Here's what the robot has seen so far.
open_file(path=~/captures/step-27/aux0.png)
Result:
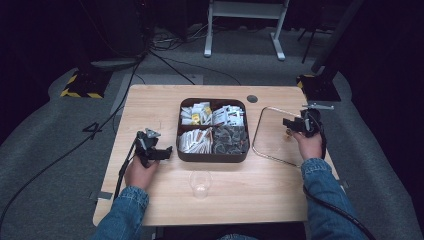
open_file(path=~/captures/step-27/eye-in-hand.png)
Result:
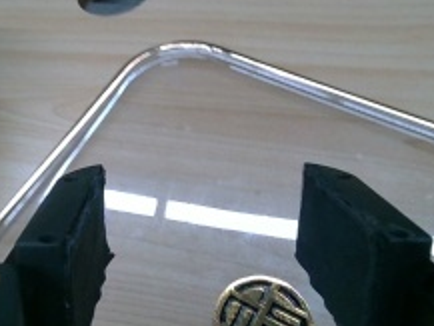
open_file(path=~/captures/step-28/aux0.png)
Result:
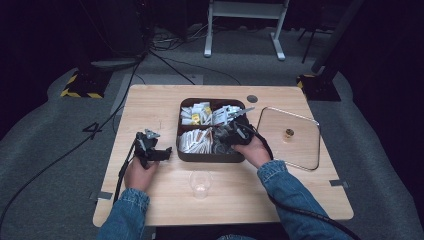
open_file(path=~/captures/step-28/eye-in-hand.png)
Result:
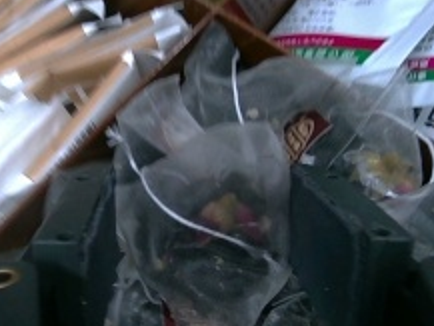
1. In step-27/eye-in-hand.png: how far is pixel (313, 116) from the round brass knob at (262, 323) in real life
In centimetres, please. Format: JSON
{"estimate_cm": 11.3}
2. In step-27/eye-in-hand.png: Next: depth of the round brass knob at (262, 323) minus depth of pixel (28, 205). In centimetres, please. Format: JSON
{"estimate_cm": -5.1}
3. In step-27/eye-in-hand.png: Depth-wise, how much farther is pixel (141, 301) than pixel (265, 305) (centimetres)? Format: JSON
{"estimate_cm": 2.4}
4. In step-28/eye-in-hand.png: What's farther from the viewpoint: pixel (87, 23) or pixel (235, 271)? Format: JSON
{"estimate": "pixel (87, 23)"}
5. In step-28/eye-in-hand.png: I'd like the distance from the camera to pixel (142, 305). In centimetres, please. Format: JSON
{"estimate_cm": 9.6}
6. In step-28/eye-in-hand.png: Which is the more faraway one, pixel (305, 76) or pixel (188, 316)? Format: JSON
{"estimate": "pixel (305, 76)"}
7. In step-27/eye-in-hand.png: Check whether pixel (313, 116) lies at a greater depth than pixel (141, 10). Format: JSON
{"estimate": false}
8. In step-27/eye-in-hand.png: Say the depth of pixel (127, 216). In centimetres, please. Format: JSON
{"estimate_cm": 19.8}
